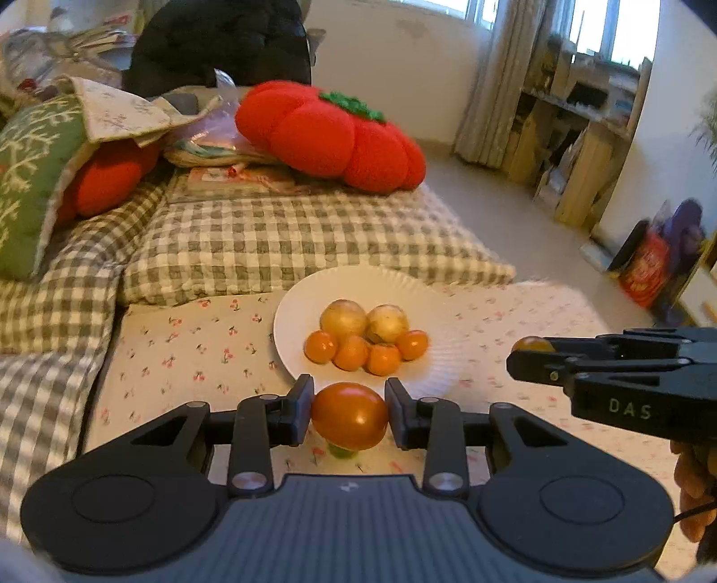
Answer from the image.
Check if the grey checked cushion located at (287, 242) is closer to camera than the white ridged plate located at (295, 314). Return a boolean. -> False
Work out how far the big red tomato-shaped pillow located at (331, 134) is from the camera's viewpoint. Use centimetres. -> 46 cm.
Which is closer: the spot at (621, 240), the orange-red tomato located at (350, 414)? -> The orange-red tomato located at (350, 414).
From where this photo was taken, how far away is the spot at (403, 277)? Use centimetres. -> 43 cm.
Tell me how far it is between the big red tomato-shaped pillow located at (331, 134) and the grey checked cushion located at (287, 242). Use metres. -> 0.19 m.
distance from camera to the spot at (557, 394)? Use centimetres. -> 38 cm.
